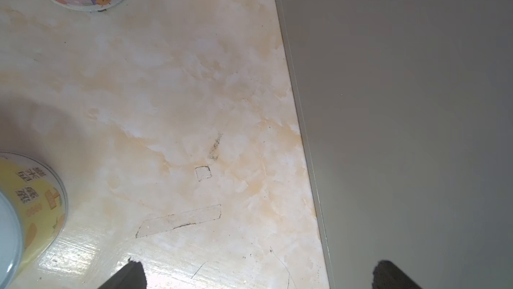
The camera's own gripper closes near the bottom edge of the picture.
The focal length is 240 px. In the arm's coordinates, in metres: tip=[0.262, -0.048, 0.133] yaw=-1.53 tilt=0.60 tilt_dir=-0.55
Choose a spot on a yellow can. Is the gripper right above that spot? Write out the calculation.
Yellow can: pixel (33, 196)
Spot straight below the gripper: (202, 205)
Error right in the image ~ -0.100 m
Error up in the image ~ 0.021 m
Image right, in the arm's axes = (cos(yaw), sin(yaw)) = (cos(-1.53), sin(-1.53)) = (0.041, -0.999)
Image up, in the arm's axes = (-sin(yaw), cos(yaw)) = (0.999, 0.041)
Move = error right * image right + error up * image up = -0.100 * (0.041, -0.999) + 0.021 * (0.999, 0.041) = (0.017, 0.101) m
Goal = tip + move = (0.262, -0.048) + (0.017, 0.101) = (0.279, 0.053) m
Distance to move = sqrt(0.017**2 + 0.101**2) = 0.102 m
Lined up (within 0.02 m)? 0.102 >= 0.02, so no
